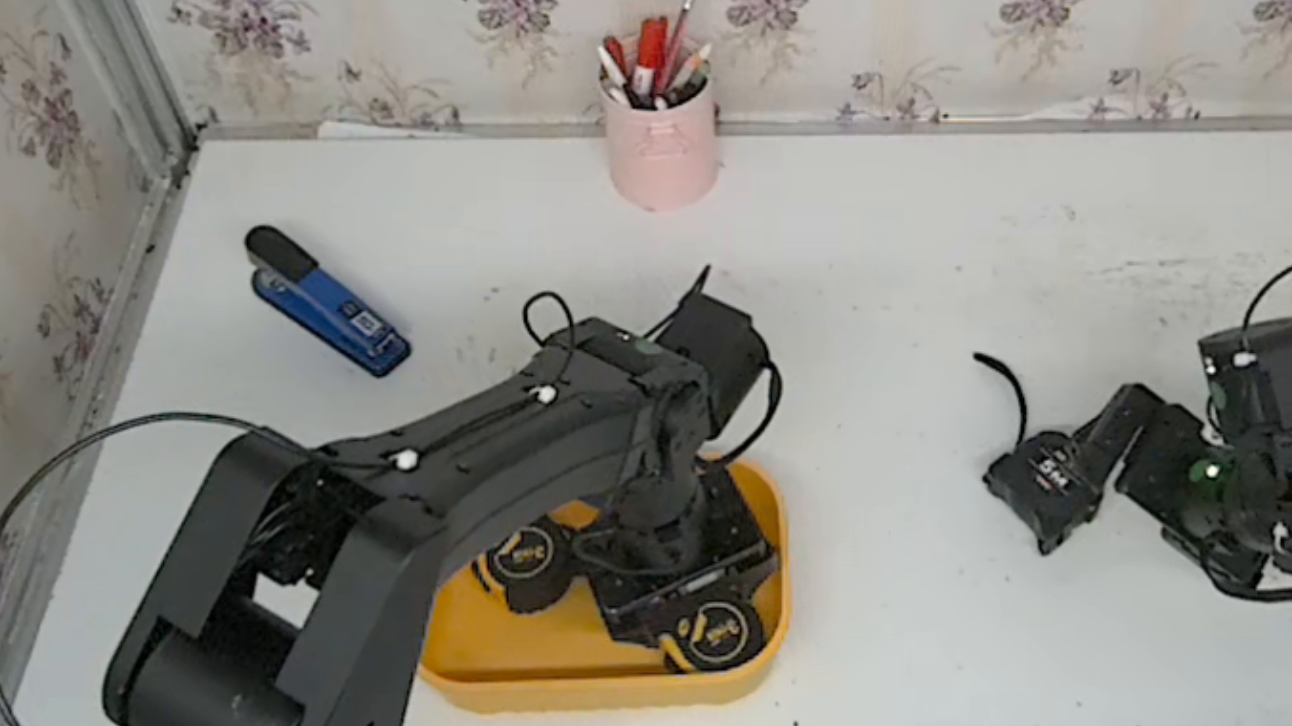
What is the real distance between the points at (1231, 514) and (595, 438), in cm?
35.9
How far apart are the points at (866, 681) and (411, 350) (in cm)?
43.2
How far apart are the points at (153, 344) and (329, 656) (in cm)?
68.9
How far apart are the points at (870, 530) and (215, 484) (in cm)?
54.0
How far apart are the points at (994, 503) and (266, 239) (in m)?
0.589
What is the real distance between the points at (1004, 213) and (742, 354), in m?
0.433
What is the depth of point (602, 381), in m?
0.671
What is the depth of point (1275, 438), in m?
0.714
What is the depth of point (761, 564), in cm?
84.6
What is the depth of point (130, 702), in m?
0.510
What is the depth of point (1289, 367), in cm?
72.2
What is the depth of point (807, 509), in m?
1.012
